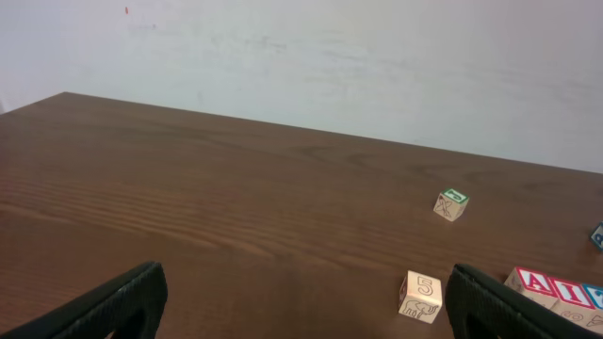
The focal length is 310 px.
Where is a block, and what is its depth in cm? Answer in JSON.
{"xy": [419, 306], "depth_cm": 26.7}
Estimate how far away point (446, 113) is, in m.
0.612
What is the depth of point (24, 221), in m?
0.320
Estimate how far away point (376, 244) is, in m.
0.356
